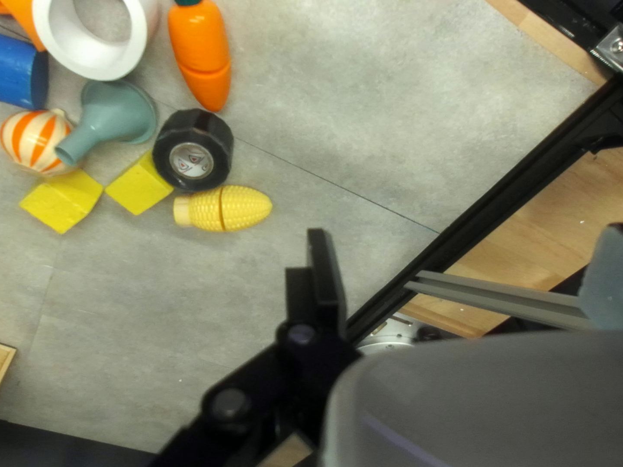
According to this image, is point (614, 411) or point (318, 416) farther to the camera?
point (318, 416)

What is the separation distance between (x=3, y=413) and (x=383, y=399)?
0.830 metres

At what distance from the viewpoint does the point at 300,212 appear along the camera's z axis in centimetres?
41.1

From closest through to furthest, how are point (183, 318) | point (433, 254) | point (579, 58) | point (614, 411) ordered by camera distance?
1. point (614, 411)
2. point (579, 58)
3. point (433, 254)
4. point (183, 318)

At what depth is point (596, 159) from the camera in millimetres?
370

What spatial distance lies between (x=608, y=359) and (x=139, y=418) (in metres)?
0.740

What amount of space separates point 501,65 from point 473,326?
28.7cm

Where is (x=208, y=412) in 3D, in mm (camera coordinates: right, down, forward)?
(-21, 36, 93)

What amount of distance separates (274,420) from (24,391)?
27.62 inches

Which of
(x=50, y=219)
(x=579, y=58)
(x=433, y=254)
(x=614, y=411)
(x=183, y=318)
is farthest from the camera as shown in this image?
(x=183, y=318)

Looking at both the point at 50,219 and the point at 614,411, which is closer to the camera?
the point at 614,411

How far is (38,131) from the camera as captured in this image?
30.9cm

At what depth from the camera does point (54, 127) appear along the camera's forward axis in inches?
12.41

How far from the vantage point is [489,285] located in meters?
0.359

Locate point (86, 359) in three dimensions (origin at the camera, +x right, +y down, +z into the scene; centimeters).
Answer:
(-28.7, 16.0, 58.1)

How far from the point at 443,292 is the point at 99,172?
0.297 m

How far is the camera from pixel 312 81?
1.074 ft

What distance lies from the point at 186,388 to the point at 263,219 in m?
0.360

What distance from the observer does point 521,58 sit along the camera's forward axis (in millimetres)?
318

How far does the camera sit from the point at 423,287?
1.363ft

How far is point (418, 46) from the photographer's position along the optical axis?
1.021 ft

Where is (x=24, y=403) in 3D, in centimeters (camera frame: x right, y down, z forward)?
(-42.6, 25.2, 67.0)

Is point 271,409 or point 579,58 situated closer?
point 271,409
